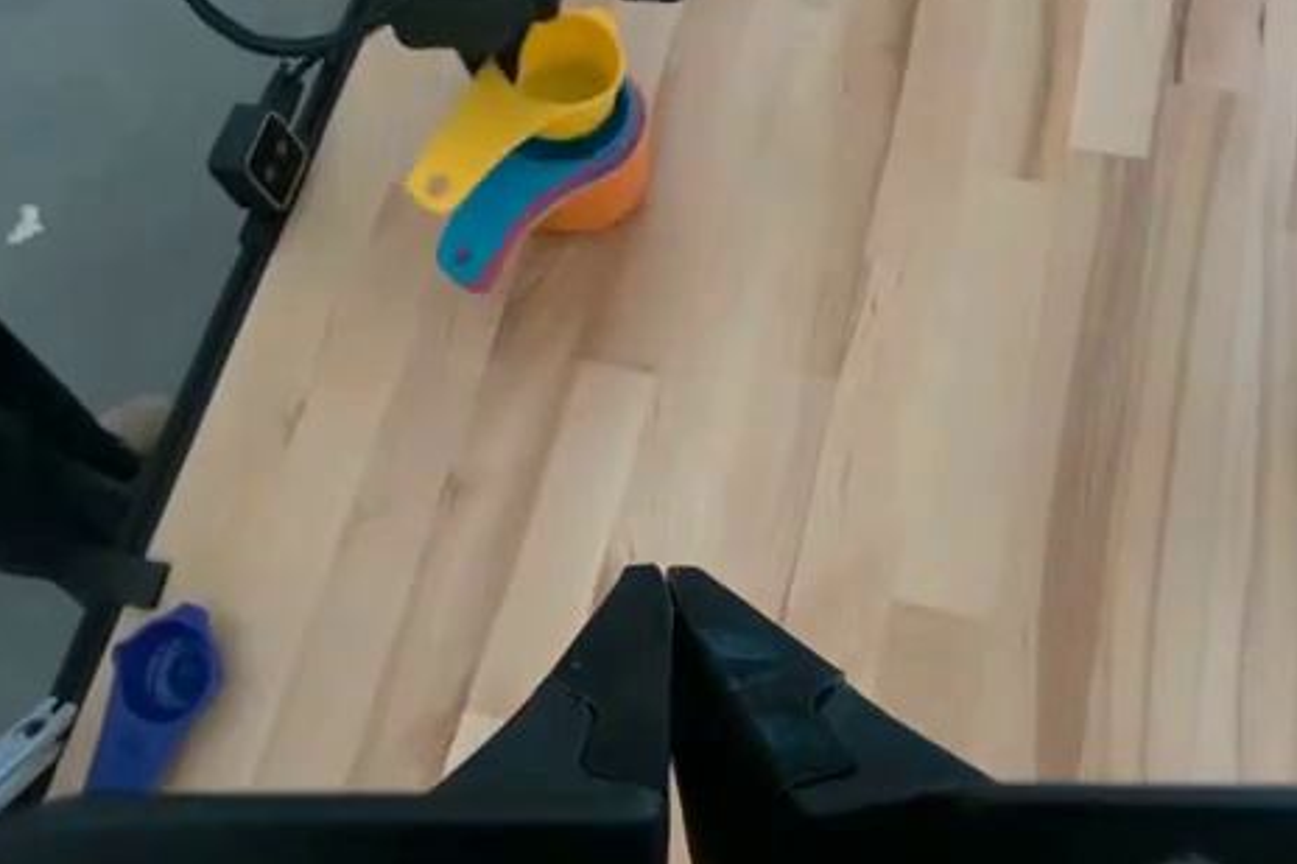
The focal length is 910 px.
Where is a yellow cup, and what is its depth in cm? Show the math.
Pixel: (557, 102)
Edge pixels: (415, 195), (617, 36)
Span in pixels = sqrt((617 - 415)^2 + (195 - 36)^2) = 257 px
Real span: about 12.3 cm
Distance from the camera = focal length * real span / span in pixels = 910 * 12.3 / 257 = 43.6 cm
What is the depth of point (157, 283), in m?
1.540
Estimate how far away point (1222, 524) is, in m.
0.424
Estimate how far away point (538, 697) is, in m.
0.072
